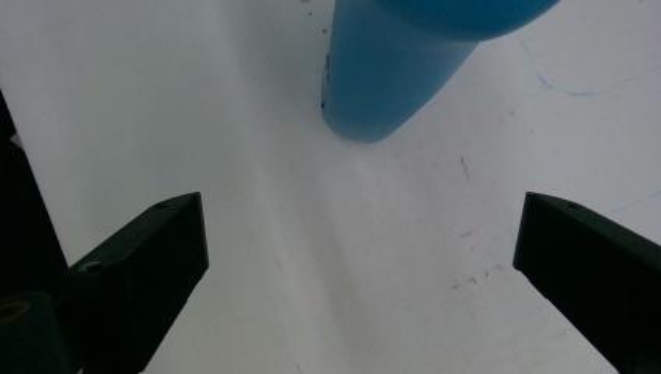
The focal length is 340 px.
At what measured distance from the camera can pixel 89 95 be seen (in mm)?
195

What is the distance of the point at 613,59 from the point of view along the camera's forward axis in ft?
0.68

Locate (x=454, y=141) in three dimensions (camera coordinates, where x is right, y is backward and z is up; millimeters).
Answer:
(76, -204, 28)

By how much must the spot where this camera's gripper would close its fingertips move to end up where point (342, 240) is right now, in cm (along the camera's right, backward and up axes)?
(-0.1, -8.8, -2.3)

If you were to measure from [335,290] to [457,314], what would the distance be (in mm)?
75

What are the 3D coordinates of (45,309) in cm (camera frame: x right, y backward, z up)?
(-4.6, -5.4, -2.0)

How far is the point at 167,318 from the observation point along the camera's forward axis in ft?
0.25

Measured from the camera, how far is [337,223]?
20.1cm

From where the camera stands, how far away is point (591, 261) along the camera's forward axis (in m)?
0.07

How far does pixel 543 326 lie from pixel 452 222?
0.09 metres

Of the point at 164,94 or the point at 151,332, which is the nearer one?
the point at 151,332

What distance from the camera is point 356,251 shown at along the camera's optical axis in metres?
0.20

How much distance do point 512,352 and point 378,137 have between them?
154 millimetres

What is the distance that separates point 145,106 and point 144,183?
1.76 inches

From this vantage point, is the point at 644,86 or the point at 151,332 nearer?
the point at 151,332

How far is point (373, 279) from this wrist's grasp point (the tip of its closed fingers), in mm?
101

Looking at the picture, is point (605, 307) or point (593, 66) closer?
point (605, 307)

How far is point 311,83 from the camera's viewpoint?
20.1 cm

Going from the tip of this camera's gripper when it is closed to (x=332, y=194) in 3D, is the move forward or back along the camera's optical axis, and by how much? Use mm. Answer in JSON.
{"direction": "forward", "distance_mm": 88}

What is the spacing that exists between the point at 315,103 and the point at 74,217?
0.15 metres

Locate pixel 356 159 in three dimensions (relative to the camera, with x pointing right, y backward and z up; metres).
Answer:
(0.016, -0.201, 0.017)

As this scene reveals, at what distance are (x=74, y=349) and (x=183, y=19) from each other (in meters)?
0.19

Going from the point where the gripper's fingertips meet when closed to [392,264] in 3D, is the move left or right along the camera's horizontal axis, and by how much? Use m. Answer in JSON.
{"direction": "right", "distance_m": 0.028}

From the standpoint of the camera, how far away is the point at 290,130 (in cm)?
20.0

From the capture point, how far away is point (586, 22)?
208 millimetres
